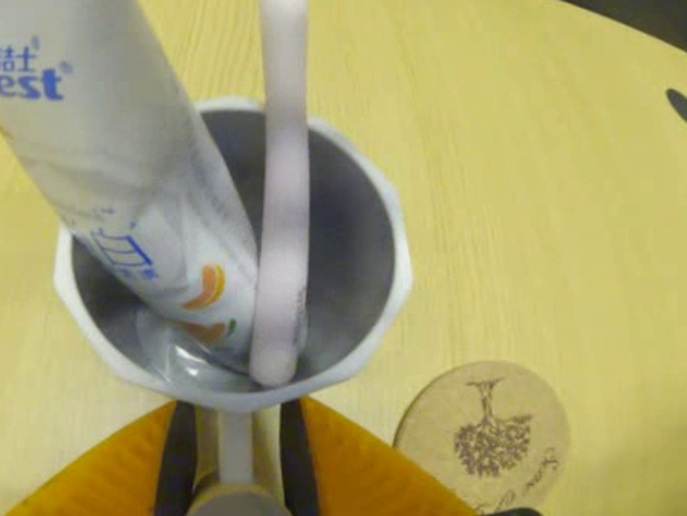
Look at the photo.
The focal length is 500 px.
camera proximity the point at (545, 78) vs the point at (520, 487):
the point at (520, 487)
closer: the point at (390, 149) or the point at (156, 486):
the point at (156, 486)
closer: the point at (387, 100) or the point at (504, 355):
the point at (504, 355)
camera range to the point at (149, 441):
0.116 metres
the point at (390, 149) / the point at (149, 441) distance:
0.221 metres
